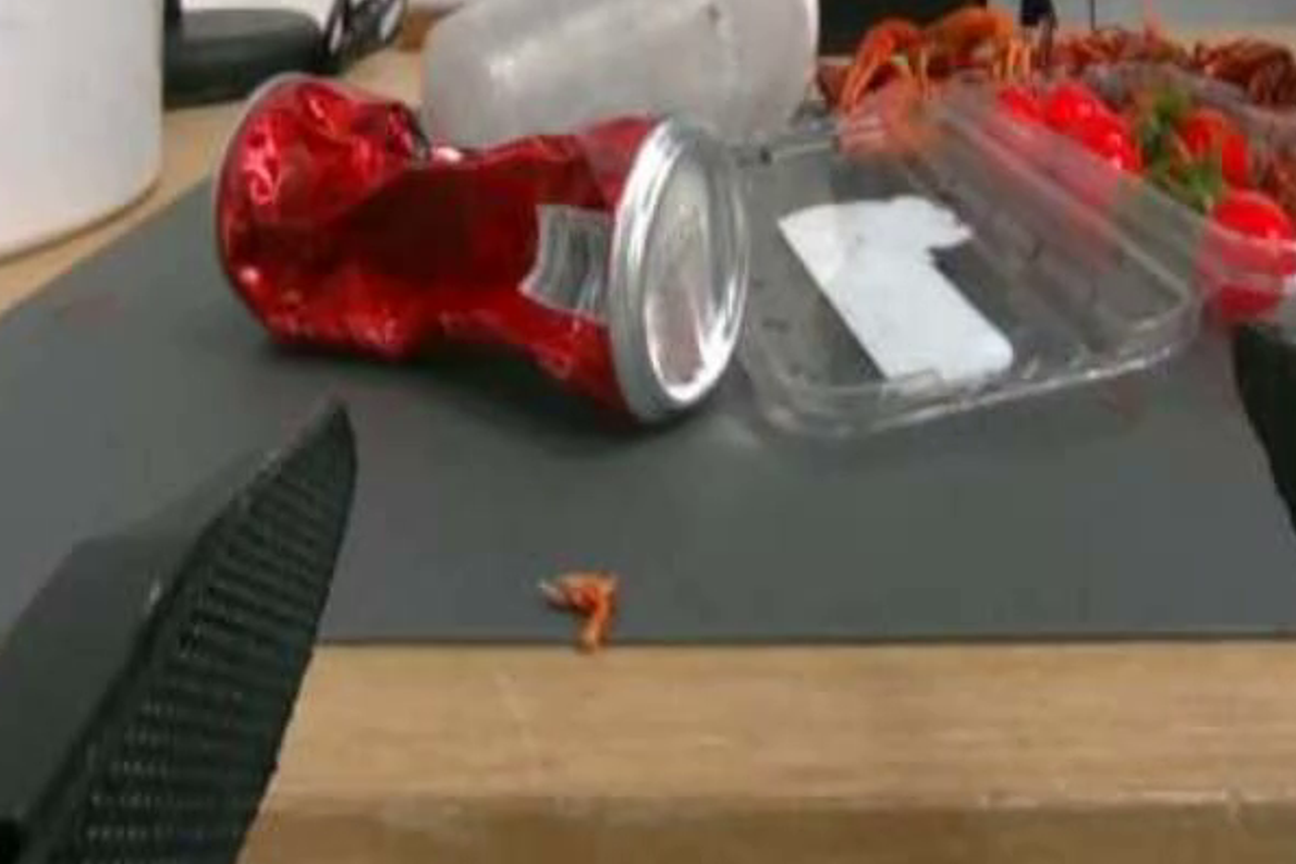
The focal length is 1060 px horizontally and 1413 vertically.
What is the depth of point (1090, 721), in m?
0.162
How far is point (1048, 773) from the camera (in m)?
0.153
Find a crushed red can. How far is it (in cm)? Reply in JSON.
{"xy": [587, 251], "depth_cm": 23.8}
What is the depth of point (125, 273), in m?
0.344
